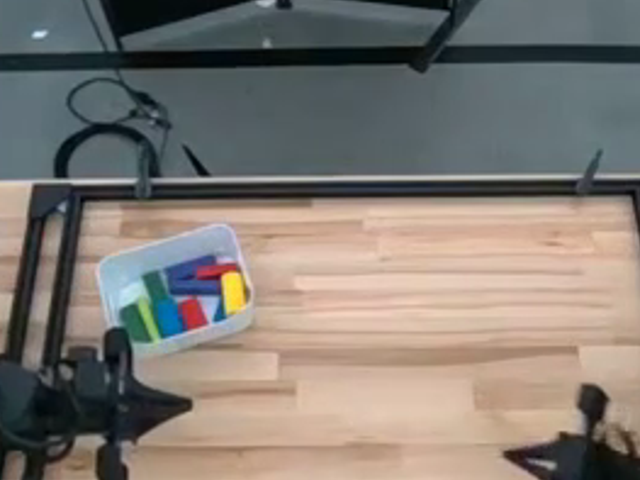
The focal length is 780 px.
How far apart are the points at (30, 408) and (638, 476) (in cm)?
62.2
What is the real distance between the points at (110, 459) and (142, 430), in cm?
7.2
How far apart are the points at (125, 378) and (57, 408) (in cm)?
8.0
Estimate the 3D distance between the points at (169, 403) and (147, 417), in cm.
3.4
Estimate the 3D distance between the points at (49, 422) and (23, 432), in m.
0.03
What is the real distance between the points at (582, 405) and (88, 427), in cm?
53.7
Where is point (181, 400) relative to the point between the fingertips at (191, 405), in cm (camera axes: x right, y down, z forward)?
-1.0, -0.6, -0.6
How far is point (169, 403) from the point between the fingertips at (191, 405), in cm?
2.5
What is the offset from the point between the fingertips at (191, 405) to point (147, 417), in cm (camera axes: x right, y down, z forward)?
-4.3, 1.0, -2.8
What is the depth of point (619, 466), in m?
0.78
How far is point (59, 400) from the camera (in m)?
0.85
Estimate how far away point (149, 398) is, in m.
0.88
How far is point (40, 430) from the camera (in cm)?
85.2
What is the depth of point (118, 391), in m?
0.89
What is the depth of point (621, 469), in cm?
77.6
